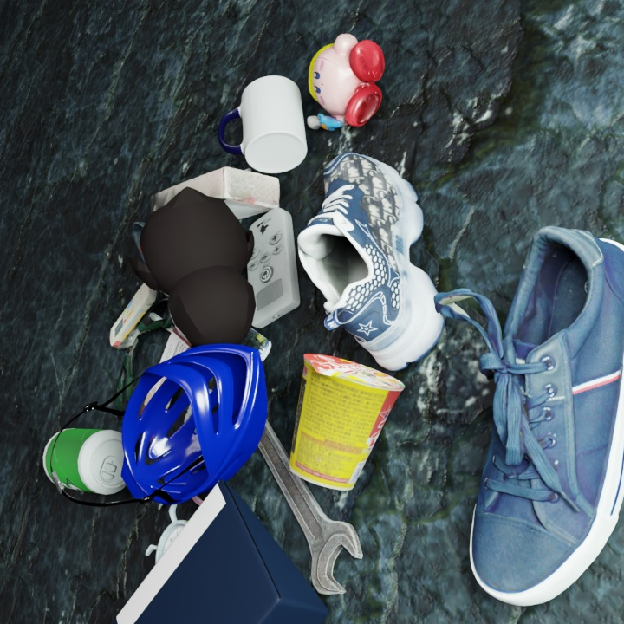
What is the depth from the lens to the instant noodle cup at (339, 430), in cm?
77.6
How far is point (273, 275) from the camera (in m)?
0.984
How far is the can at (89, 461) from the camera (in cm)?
113.4
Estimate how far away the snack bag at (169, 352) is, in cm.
109.5
